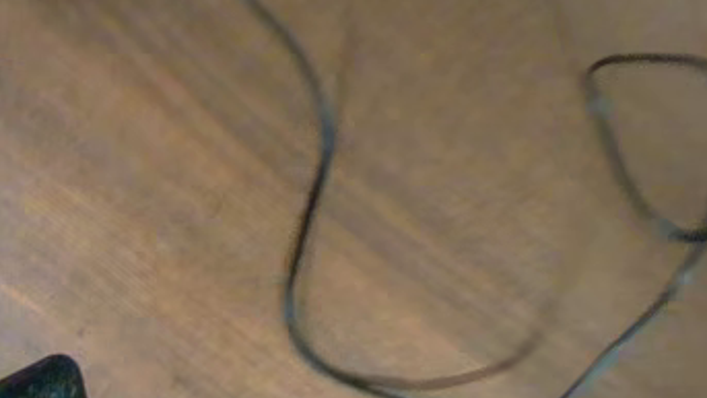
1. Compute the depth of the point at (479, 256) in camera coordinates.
32.5 cm.
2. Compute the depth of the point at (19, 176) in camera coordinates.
29.4 cm.
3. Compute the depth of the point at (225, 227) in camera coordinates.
30.6 cm.
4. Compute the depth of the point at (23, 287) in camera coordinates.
29.2 cm.
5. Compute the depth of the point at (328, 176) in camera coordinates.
31.5 cm.
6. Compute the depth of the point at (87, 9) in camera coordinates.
30.0 cm.
